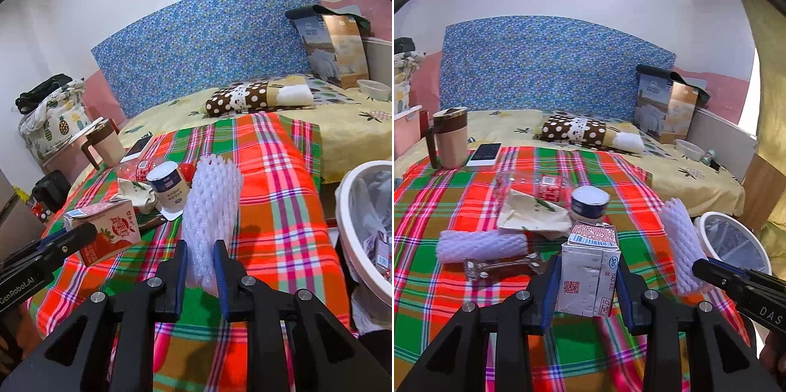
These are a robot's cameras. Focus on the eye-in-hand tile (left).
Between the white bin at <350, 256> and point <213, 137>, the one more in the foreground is the white bin at <350, 256>.
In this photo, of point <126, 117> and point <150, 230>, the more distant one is point <126, 117>.
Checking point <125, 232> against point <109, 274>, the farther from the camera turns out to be point <109, 274>.
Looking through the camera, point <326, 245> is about 149 mm away.
